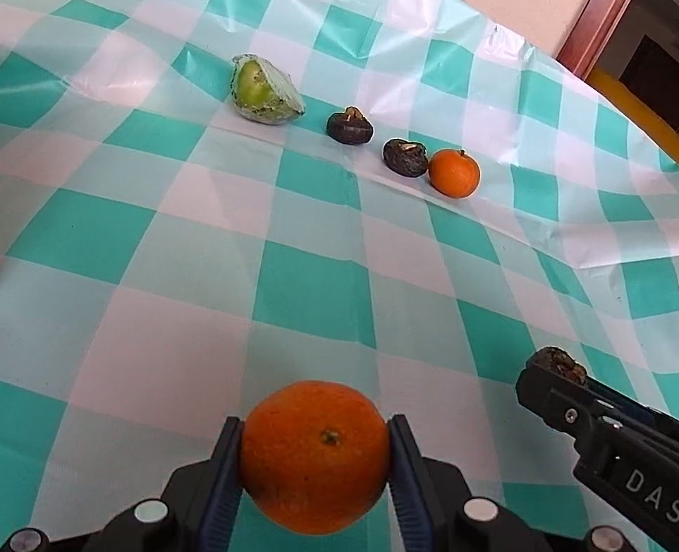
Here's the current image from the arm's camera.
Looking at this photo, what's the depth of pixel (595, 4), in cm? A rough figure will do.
Roughly 58 centimetres
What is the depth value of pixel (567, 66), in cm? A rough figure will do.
Roughly 67 centimetres
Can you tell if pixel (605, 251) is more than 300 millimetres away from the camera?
Yep
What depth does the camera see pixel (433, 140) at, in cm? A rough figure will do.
Roughly 41 centimetres
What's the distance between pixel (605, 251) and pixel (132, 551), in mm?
Roughly 438 millimetres
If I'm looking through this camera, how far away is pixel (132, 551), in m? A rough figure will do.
Roughly 0.06 metres
